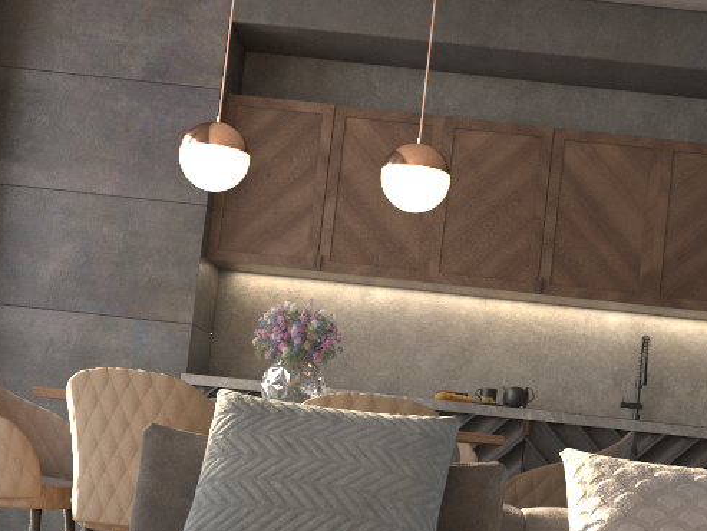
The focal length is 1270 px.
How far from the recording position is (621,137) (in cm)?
648

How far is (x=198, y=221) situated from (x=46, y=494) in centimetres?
252

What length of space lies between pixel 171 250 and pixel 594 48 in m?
2.36

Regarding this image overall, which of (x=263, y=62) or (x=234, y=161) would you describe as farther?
(x=263, y=62)

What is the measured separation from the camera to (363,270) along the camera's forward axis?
21.3 feet

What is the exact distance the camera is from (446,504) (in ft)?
8.59

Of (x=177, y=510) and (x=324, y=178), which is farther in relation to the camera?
(x=324, y=178)

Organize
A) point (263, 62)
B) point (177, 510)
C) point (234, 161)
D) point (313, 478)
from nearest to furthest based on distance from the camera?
point (313, 478) → point (177, 510) → point (234, 161) → point (263, 62)

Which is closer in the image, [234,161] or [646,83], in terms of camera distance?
[234,161]

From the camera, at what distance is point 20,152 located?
6.60 meters

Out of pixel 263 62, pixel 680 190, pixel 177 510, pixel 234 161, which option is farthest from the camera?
pixel 263 62

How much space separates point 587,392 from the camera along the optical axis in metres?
6.65

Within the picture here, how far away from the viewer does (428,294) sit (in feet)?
22.3

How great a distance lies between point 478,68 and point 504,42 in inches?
15.0

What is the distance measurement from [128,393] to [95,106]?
334 cm

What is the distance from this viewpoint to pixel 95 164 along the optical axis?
6560 mm

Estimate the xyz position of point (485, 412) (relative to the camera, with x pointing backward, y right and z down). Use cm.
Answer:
(-609, 64, 71)

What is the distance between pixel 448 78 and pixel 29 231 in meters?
2.33

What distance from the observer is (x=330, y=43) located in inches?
266

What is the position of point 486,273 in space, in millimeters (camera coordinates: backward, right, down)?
(-6444, 681, 40)

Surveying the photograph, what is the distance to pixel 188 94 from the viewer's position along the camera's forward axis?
6574mm

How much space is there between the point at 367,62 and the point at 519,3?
0.94m

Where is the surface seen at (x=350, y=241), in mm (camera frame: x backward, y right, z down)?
(-6530, -10, -118)
